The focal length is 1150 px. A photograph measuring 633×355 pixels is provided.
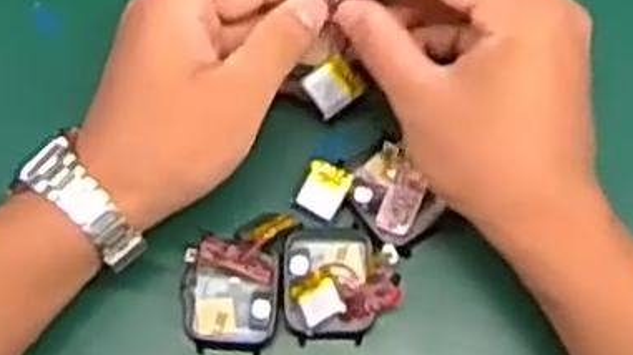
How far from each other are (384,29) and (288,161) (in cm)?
7.4

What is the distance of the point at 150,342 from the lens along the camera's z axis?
45.7cm

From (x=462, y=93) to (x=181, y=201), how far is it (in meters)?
0.112

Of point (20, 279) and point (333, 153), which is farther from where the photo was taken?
point (333, 153)

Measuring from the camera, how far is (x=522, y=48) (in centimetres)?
40.4

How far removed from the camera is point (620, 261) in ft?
1.332

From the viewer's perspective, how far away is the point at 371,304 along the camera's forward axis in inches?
17.82

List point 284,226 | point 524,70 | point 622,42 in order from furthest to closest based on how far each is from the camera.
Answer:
point 622,42 → point 284,226 → point 524,70

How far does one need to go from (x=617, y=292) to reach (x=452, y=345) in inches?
3.27

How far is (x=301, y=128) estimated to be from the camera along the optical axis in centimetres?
48.1

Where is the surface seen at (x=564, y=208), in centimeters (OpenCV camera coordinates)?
(8.7, 1.1, 41.0)

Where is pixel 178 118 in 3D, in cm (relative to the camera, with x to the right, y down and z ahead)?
(-5.0, -2.2, 41.7)

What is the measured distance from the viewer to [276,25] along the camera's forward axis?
43.4 cm

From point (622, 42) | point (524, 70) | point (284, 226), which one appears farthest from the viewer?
point (622, 42)

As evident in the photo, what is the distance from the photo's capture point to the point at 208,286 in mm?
466

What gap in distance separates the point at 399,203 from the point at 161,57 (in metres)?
0.117

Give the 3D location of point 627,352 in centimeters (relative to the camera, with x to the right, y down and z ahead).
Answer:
(10.7, 6.1, 40.3)

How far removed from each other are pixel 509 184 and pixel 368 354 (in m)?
0.097

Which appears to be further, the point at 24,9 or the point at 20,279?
the point at 24,9

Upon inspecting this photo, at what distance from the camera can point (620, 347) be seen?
1.323 ft

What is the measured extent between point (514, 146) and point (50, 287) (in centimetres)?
17.8

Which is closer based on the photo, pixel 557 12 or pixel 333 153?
pixel 557 12

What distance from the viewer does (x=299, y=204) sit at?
0.470m
